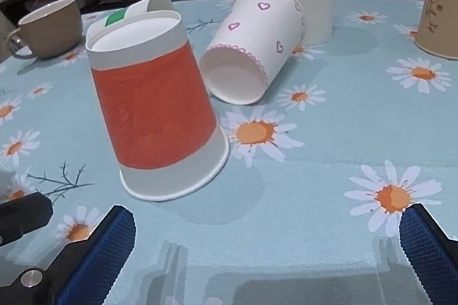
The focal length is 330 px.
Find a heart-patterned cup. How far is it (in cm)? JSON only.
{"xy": [265, 24], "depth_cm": 24.4}
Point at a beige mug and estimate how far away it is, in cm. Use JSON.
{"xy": [47, 31], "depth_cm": 38.2}
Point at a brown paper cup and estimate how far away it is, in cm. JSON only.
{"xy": [447, 24], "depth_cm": 27.7}
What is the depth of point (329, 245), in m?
0.150
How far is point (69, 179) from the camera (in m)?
0.204
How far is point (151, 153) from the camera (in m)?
0.168
